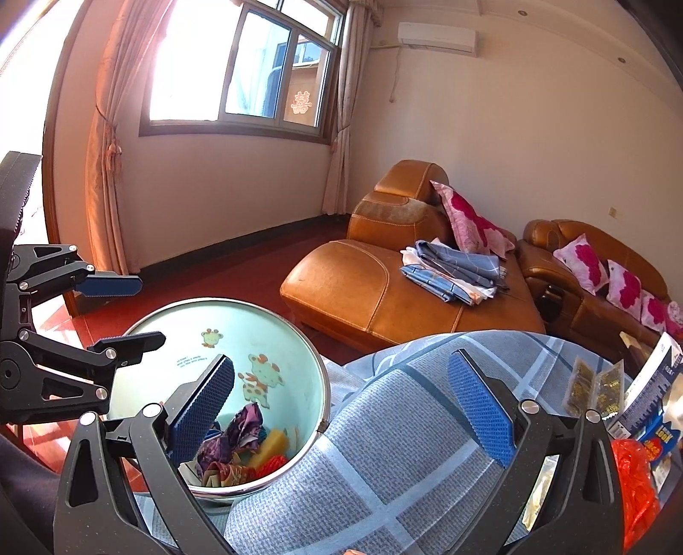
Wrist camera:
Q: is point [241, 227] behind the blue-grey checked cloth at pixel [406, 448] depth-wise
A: Yep.
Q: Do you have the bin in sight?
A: Yep.
